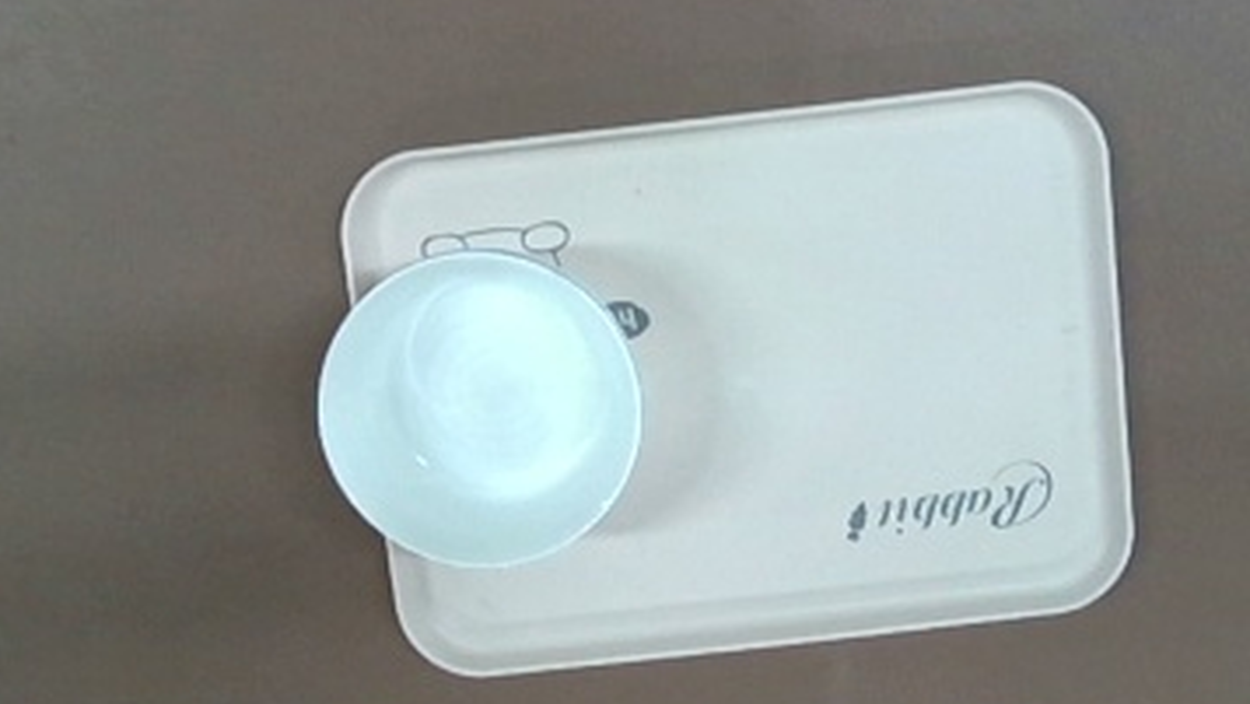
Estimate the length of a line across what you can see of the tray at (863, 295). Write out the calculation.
Physical span ≈ 21.8 cm
Edges: (715, 121), (775, 643)
Span in pixels = √((775 - 715)² + (643 - 121)²) = 525 px
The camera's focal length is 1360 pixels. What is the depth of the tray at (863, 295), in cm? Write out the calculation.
Distance from the camera = focal length × physical span / span in pixels = 1360 × 21.8 / 525 = 56.5 cm
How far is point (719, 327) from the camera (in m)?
0.551
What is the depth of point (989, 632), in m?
0.569
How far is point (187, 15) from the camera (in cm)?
53.5
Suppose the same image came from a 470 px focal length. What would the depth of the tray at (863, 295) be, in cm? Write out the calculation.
Distance from the camera = focal length × physical span / span in pixels = 470 × 21.8 / 525 = 19.5 cm
